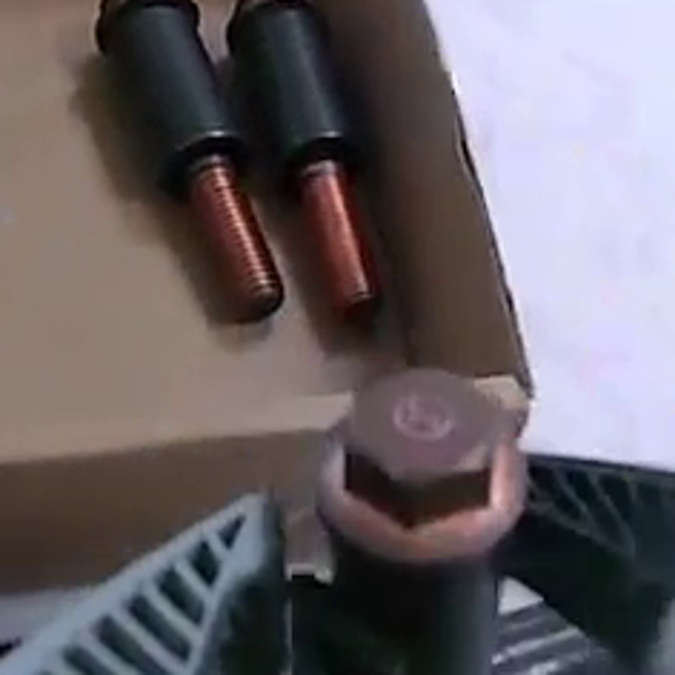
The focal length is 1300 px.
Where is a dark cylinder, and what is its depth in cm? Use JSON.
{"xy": [147, 32], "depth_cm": 24.9}
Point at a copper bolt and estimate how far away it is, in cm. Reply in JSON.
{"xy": [218, 198], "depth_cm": 23.7}
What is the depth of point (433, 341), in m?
0.226
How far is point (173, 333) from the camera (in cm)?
23.3
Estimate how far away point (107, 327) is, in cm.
23.1
